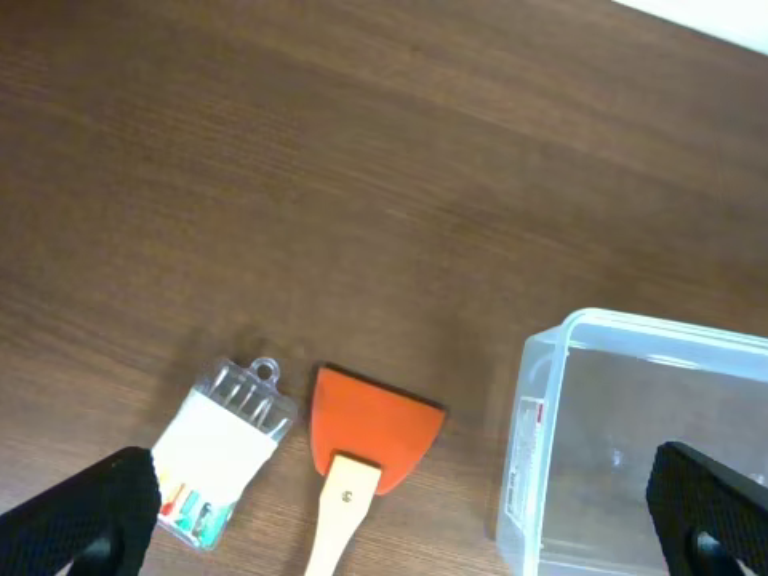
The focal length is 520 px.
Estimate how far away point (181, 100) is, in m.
0.399
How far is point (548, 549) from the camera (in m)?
0.380
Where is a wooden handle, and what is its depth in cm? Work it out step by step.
Position in the image: (348, 493)
Edge pixels: (319, 513), (357, 526)
Apparent size = √((357 - 319)² + (526 - 513)²) = 40 px
Physical size ≈ 2.7 cm
Depth = focal length · physical size / apparent size = 520 · 2.7 / 40 = 35.1 cm
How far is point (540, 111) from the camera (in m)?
0.432
